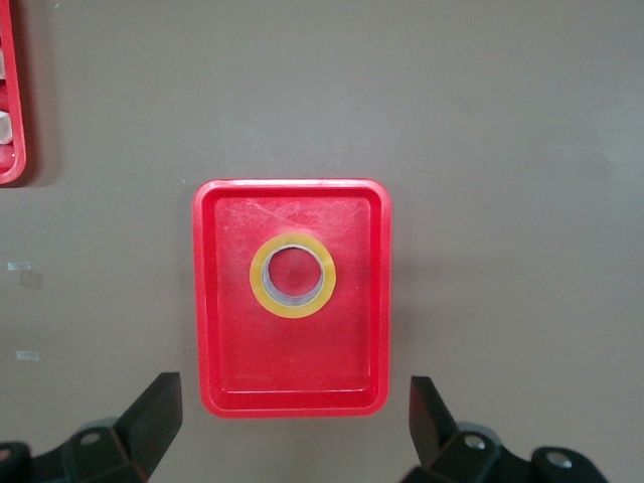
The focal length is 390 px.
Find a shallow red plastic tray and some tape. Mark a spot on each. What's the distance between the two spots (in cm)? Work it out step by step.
Shallow red plastic tray: pixel (269, 364), depth ≈ 57.2 cm
Tape: pixel (280, 304), depth ≈ 51.1 cm
Gap across the image ≈ 10.1 cm
Depth gap = 57.2 - 51.1 = 6.1 cm
Distance = √(gap across the image² + depth gap²) = √(10.1² + 6.1²) = 11.8 cm
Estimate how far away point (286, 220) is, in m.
0.550
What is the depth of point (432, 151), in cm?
54.5
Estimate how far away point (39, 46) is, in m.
0.518
